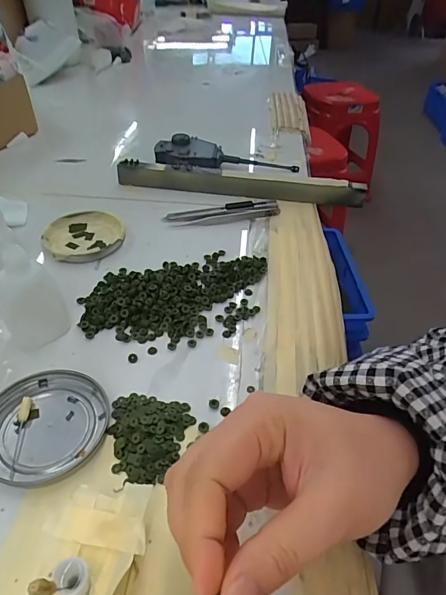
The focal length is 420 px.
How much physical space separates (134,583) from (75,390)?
12.9 cm

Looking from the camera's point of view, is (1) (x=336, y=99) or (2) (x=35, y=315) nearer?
(2) (x=35, y=315)

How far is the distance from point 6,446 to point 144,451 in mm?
88

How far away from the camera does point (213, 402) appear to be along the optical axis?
28.9 cm

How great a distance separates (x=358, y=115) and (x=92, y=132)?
4.553 ft

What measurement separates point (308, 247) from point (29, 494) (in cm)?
31.9

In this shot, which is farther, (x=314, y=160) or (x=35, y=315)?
(x=314, y=160)

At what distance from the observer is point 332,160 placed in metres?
1.415

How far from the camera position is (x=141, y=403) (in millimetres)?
286

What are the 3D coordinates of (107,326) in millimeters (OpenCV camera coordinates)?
(-94, 24, 338)

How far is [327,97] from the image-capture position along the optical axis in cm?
185.0

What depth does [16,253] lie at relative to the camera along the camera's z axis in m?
0.283

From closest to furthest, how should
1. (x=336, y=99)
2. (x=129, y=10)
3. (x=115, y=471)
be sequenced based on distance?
1. (x=115, y=471)
2. (x=129, y=10)
3. (x=336, y=99)

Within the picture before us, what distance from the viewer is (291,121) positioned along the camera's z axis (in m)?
0.727

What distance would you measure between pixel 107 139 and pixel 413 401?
948 millimetres

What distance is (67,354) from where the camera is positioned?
31.8 centimetres

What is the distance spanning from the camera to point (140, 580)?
21.2cm

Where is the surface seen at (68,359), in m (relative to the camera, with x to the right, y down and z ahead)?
(-0.117, 0.047, 0.315)

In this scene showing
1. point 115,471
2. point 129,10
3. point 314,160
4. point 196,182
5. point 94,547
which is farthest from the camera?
point 314,160

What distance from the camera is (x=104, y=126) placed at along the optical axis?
38.63 inches

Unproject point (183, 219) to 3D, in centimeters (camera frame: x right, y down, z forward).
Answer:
(-4.3, -8.6, 46.1)

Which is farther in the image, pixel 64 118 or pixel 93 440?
pixel 64 118

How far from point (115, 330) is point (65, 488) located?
0.125 m
